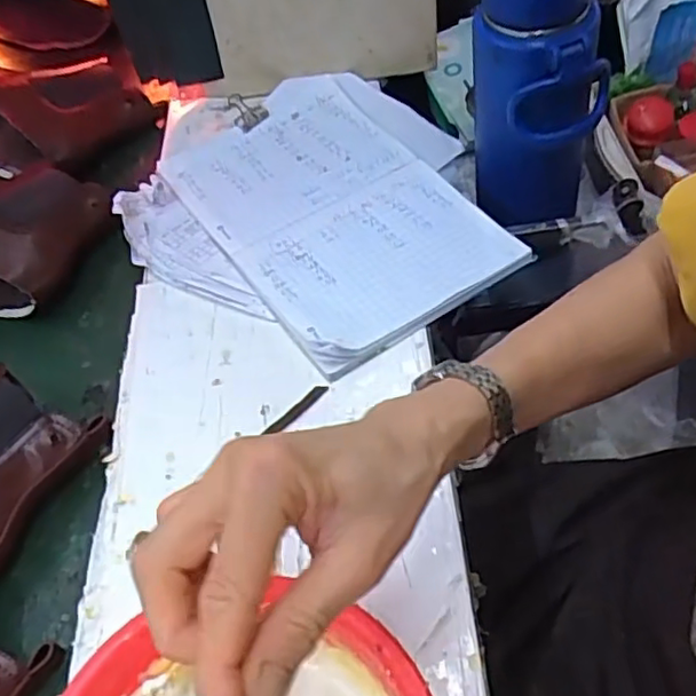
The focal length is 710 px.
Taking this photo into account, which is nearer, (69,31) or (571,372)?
(571,372)

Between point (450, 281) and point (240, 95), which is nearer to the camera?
point (450, 281)

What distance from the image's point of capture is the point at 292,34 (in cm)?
71.5

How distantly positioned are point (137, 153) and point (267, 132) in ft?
0.568

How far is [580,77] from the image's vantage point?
21.77 inches

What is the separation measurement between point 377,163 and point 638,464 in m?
0.353

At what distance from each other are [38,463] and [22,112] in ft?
1.302

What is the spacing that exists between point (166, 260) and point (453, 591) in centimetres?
37.1

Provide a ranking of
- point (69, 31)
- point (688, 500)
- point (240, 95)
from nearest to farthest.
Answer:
point (688, 500)
point (240, 95)
point (69, 31)

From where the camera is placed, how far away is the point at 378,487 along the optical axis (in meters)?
0.270

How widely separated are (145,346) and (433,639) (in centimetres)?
31.2

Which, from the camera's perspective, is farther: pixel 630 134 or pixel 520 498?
pixel 630 134

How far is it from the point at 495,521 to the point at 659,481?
12.3cm

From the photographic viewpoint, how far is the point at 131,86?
77.4 centimetres

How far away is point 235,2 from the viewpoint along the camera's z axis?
69.4cm

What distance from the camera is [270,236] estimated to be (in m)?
0.619

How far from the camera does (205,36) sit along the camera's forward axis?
2.358 feet

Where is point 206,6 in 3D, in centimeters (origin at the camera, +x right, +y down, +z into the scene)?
(-13.9, -33.7, 69.7)

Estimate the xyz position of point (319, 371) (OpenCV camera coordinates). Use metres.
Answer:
(-0.021, 0.018, 0.535)

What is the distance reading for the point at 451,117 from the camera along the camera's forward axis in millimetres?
872

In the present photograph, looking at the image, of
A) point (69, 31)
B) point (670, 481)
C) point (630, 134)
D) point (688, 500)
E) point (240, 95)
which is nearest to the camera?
point (688, 500)

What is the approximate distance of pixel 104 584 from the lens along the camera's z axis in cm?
45.3

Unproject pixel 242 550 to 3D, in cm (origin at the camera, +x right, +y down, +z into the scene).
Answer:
(-3.7, 7.0, 24.4)
